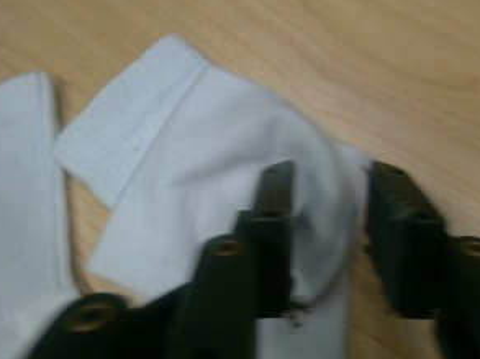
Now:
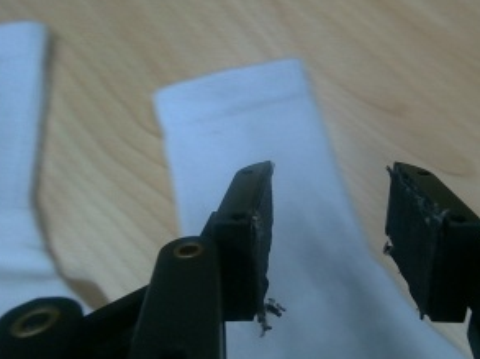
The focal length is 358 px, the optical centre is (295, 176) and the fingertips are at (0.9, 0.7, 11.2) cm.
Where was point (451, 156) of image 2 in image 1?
out of view
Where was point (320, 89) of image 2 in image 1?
[370, 78]
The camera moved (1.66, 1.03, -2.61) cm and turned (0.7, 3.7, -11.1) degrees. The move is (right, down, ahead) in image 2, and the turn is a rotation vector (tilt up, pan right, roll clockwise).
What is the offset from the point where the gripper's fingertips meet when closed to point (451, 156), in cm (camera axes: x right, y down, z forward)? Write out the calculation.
Match in image 1: out of view, so can't triangulate
Depth ≈ 16.7 cm
Right of the camera = (x - centre x) · depth / focal length = (451 - 295) · 16.7 / 358 = 7.3 cm
Down from the camera = (y - centre y) · depth / focal length = (156 - 176) · 16.7 / 358 = -0.9 cm
From the fingertips = (right, down, depth) - fingertips = (7.3, -0.9, 16.7) - (0.9, 0.7, 11.2) = (6.4, -1.6, 5.5) cm
Between the fingers? no
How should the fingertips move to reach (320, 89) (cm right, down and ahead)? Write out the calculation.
Match in image 1: (370, 78)
Lens distortion: small
Corrected for the turn = (370, 78) rotated by (-0.7, -3.7, 11.1) degrees = (363, 98)
Shift in x = 363 - 320 = 43 px
Pixels from centre = 363 - 295 = 68 px
Depth = (focal length · move right - pixels from centre · move ahead) / shift = (358 · 1.66 - 68 · (-2.61)) / 43 = (594.28 - (-177.48)) / 43 = 771.76 / 43 = 17.9 cm
Right of the camera = (x - centre x) · depth / focal length = (320 - 295) · 17.9 / 358 = 1.2 cm
Down from the camera = (y - centre y) · depth / focal length = (89 - 176) · 17.9 / 358 = -4.3 cm
From the fingertips = (right, down, depth) - fingertips = (1.2, -4.3, 17.9) - (0.9, 0.7, 11.2) = (0.3, -5.0, 6.7) cm
Between the fingers? no
